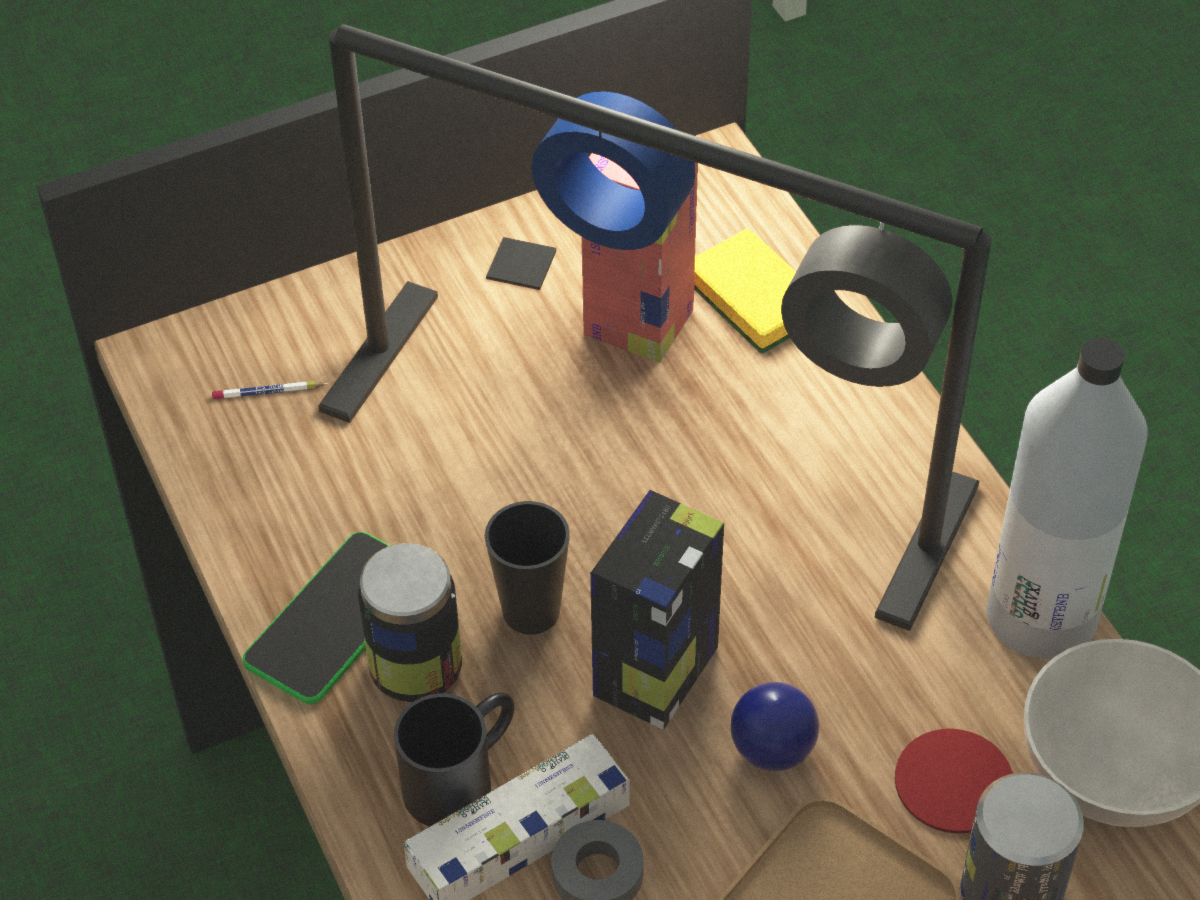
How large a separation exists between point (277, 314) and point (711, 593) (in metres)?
0.53

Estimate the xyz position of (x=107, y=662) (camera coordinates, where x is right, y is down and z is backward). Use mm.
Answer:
(-555, 240, -2679)

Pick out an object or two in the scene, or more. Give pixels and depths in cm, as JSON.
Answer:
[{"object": "coaster", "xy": [947, 777], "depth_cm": 179.0}, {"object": "can", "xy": [1022, 840], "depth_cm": 163.5}]

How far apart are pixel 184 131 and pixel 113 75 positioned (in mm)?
159

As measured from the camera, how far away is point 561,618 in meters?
1.89

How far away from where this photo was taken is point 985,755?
5.910 ft

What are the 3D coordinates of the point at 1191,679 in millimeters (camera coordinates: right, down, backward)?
(444, 172, -1784)

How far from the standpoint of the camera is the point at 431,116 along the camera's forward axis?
2.07 m

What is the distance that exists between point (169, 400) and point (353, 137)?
324mm

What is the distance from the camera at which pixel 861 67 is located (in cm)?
329.3

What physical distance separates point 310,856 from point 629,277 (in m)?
0.85

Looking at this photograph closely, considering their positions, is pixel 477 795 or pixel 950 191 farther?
pixel 950 191

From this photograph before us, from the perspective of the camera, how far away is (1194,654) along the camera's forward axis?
267.2cm

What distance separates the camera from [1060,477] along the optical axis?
1692mm

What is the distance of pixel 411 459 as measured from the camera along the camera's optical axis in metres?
1.99

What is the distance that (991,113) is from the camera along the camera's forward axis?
323.2 centimetres

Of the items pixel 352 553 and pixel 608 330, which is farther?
pixel 608 330
